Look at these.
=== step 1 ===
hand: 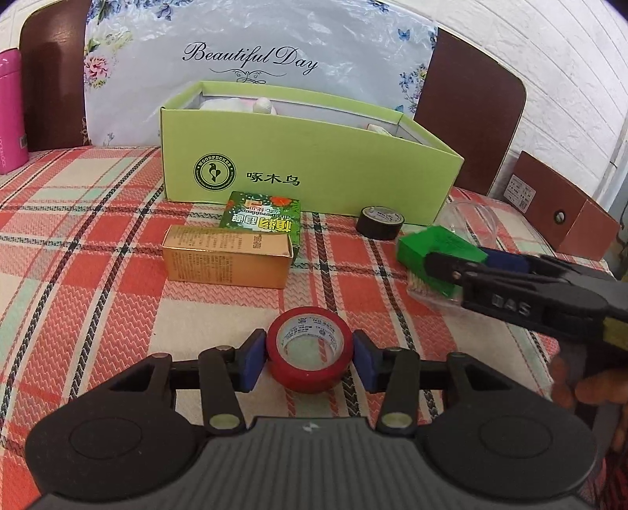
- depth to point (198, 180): 230 millimeters
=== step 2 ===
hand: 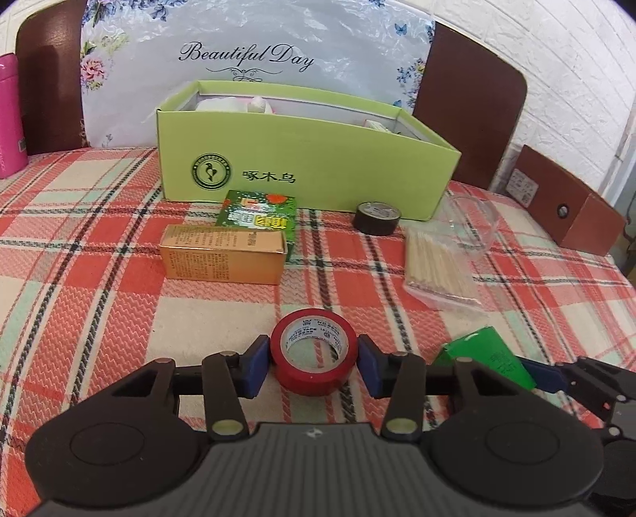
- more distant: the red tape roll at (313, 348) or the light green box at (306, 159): The light green box
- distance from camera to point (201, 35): 261 millimeters
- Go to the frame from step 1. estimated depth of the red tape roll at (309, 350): 154 millimeters
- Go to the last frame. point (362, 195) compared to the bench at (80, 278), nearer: The bench at (80, 278)
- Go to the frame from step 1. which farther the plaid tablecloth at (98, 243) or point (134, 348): The plaid tablecloth at (98, 243)
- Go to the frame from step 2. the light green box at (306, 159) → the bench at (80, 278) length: 205 millimeters
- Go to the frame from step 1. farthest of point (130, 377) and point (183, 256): Point (183, 256)
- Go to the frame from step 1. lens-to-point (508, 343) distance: 204 millimeters
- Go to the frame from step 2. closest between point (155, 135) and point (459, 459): Point (459, 459)
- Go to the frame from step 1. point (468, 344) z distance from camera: 195 millimeters
